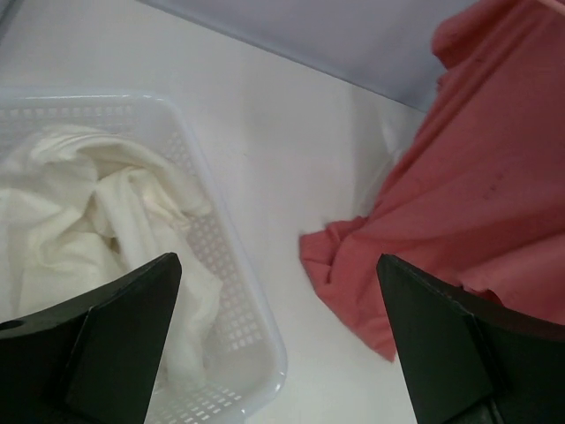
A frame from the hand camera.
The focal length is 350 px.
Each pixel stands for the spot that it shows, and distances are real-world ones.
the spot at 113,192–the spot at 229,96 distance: 385 millimeters.
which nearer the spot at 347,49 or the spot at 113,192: The spot at 113,192.
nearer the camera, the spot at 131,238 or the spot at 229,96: The spot at 131,238.
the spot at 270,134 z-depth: 592 millimeters.
